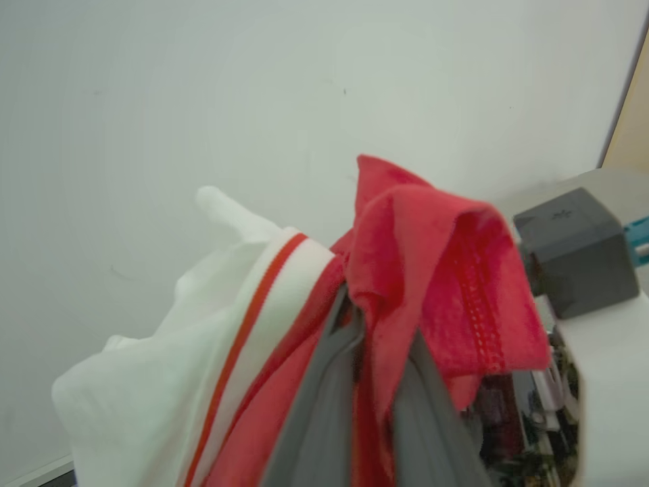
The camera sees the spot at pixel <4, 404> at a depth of 48.1cm.
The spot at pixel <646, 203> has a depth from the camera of 73.5cm.
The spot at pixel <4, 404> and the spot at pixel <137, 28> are 54.5cm apart.
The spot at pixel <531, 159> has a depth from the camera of 104.7cm.
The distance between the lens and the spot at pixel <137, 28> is 41.9cm.
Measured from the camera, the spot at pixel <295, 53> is 52.8cm away.
